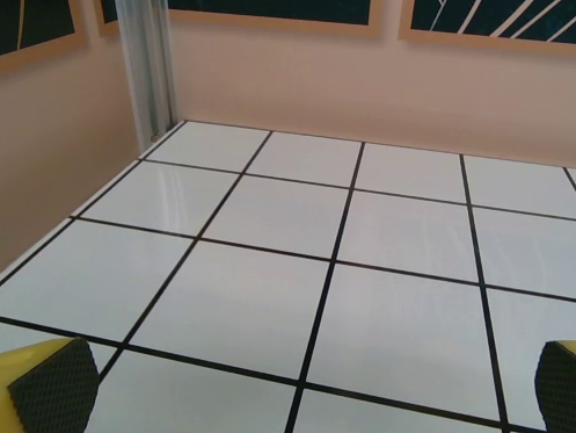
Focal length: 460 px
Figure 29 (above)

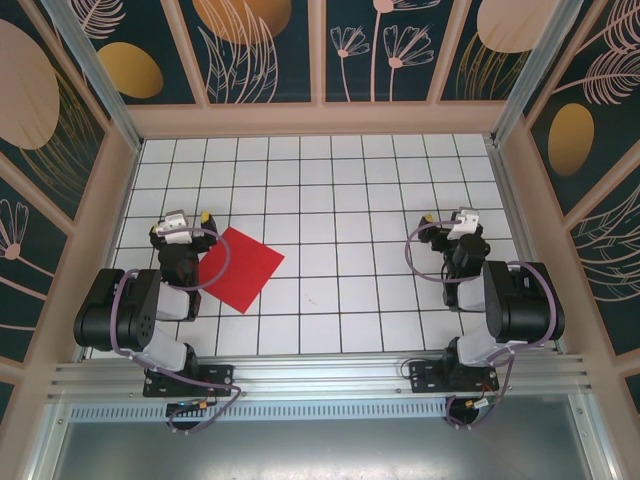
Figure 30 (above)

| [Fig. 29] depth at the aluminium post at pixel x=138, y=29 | 470 millimeters |
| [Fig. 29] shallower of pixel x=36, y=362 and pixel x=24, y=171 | pixel x=36, y=362 |
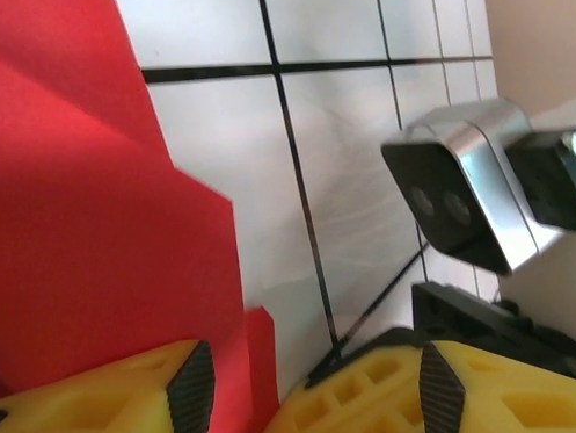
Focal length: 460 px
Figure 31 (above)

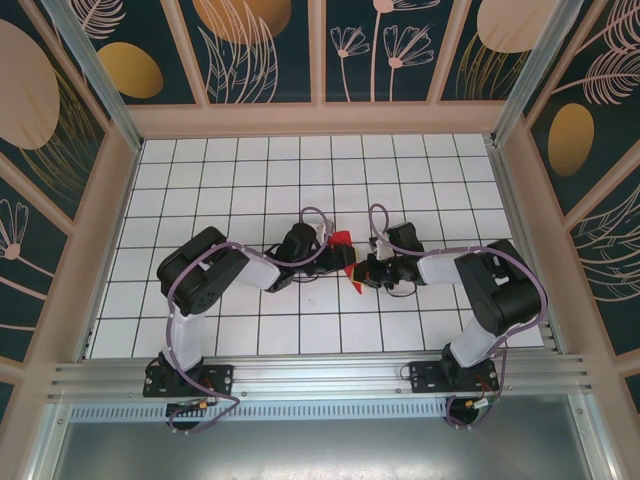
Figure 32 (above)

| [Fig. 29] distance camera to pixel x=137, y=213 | 364 millimeters |
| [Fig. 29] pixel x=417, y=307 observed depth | 281 millimeters |
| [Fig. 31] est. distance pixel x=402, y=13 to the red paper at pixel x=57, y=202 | 222 millimeters |
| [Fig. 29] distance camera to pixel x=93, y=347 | 255 millimeters |
